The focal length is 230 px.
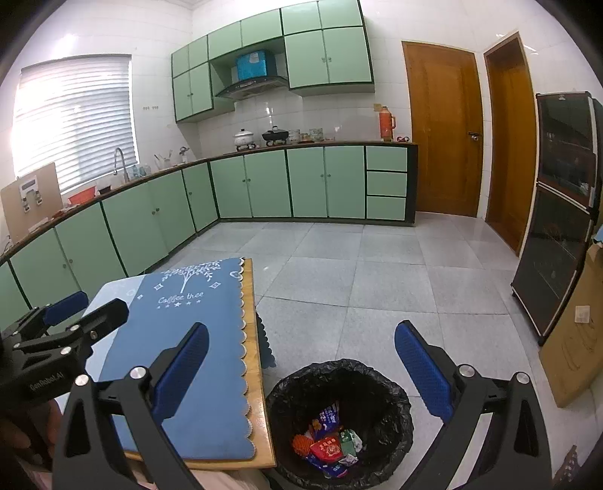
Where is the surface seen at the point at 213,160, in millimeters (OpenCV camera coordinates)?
(-980, -1079, 2284)

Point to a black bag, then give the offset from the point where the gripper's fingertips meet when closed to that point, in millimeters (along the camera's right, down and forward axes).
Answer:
(339,418), offset (111, 445, 429)

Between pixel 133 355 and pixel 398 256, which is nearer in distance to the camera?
pixel 133 355

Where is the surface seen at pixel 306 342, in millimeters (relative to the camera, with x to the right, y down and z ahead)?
(23, 388, 998)

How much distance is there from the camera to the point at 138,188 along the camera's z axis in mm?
1479

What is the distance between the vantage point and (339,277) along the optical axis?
56.25 inches

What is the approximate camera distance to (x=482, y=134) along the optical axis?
5.610 ft

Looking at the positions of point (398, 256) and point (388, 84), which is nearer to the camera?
point (398, 256)

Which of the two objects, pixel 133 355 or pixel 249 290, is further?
pixel 249 290

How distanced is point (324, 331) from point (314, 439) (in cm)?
56.3

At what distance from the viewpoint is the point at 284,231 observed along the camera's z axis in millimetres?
2198

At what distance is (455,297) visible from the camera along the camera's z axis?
1.112m

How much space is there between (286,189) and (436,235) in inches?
58.44

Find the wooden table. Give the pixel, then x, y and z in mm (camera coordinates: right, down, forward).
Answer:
(260,396), at (-62, 208, 297)

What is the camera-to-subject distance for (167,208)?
1.842 m

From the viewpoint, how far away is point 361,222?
2.163 metres

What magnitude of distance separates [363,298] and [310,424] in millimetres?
790

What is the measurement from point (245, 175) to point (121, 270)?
153.3 cm

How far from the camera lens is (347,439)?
492 millimetres
